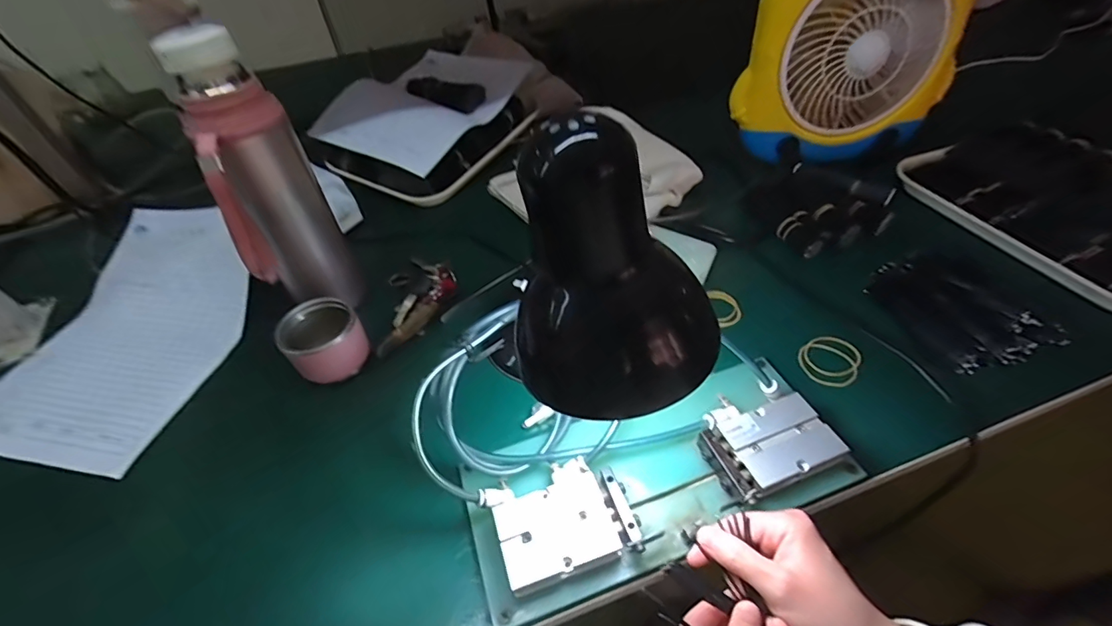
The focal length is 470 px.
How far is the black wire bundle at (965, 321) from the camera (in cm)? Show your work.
Edges: (862, 290), (1070, 343)
Physical size ≈ 20.2 cm
Apparent size = sqrt((1070 - 862)^2 + (343 - 290)^2) = 215 px
Distance = focal length * physical size / apparent size = 470 * 20.2 / 215 = 44.2 cm
